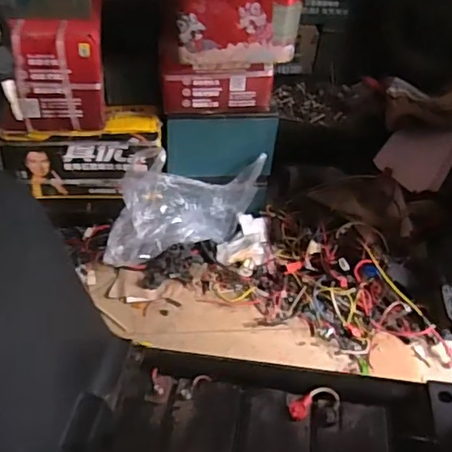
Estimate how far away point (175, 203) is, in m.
1.037
